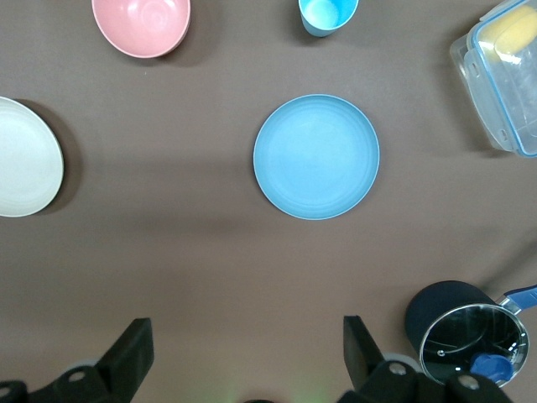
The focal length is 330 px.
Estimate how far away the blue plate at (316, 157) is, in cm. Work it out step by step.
Real size ≈ 20.4 cm
Opposite edges: (271, 202), (362, 111)
Size in the image = √((362 - 271)² + (202 - 111)²) = 129 px
Distance = focal length · real size / size in the image = 330 · 20.4 / 129 = 52.2 cm
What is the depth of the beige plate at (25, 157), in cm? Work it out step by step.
Real size ≈ 17.1 cm
Opposite edges: (32, 111), (32, 214)
Size in the image = 214 - 111 = 103 px
Distance = focal length · real size / size in the image = 330 · 17.1 / 103 = 54.8 cm
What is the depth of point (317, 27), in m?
0.441
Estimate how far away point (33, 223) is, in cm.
57.9
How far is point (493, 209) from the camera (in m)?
0.549
